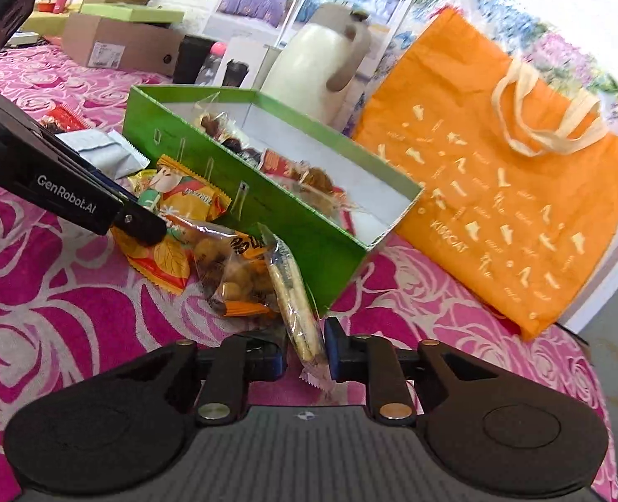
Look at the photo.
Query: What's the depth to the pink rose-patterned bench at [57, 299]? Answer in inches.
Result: 4.8 in
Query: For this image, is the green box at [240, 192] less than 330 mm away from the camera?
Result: yep
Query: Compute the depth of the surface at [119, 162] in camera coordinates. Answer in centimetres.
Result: 22.4 cm
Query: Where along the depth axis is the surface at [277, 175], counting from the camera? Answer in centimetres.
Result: 30.6 cm
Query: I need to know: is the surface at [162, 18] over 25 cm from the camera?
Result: yep
